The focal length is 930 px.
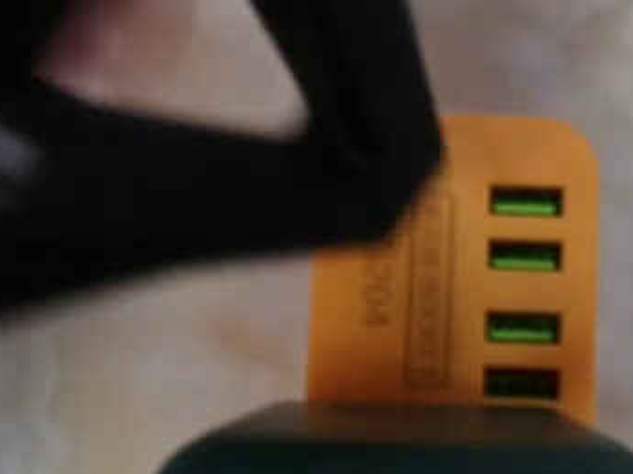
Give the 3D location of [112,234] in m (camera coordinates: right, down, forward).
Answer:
(-0.018, 0.000, 0.080)

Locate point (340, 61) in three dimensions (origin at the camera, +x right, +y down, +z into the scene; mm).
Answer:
(2, -17, 87)

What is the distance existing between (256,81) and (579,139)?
0.074 metres

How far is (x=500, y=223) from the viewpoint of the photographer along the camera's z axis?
0.155 m

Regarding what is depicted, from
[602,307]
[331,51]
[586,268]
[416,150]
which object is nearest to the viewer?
[331,51]

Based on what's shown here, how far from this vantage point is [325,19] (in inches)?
3.20

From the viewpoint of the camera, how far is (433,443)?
94mm

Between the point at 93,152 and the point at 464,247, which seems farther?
the point at 464,247

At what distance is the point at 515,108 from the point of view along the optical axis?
0.628ft

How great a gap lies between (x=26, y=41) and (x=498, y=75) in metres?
0.148

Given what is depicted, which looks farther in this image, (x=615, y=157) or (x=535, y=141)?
(x=615, y=157)

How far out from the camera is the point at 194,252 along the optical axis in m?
0.090

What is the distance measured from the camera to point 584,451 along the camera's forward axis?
3.60 inches

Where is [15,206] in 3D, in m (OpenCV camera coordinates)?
(-0.024, -0.002, 0.074)

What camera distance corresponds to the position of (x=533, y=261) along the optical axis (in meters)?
0.155

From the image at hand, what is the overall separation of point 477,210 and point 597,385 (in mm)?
51

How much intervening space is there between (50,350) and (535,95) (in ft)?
0.380

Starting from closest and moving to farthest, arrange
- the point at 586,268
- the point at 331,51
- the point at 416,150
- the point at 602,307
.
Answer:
1. the point at 331,51
2. the point at 416,150
3. the point at 586,268
4. the point at 602,307

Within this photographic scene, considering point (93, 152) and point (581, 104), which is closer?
point (93, 152)

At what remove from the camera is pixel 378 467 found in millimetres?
91

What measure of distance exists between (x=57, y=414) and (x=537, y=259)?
4.09 inches

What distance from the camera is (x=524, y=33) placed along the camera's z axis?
19.4 centimetres

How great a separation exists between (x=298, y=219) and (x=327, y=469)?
1.06 inches
